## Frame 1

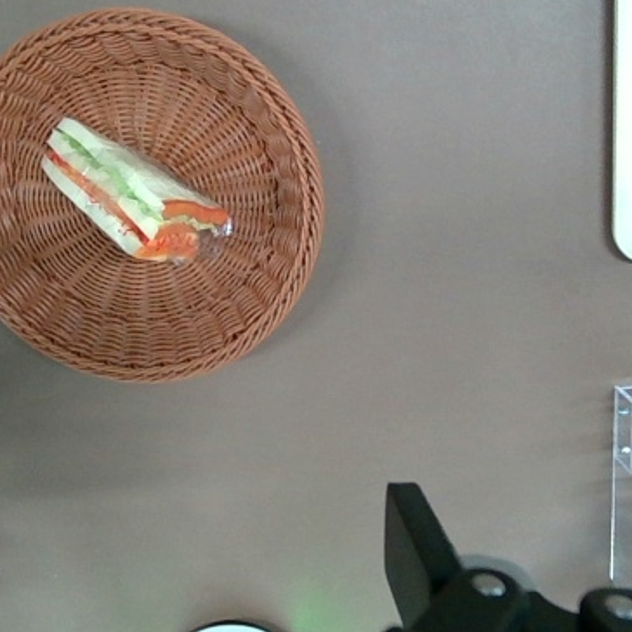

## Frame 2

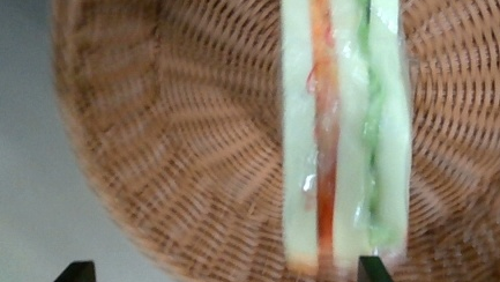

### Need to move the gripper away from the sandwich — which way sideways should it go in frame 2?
left

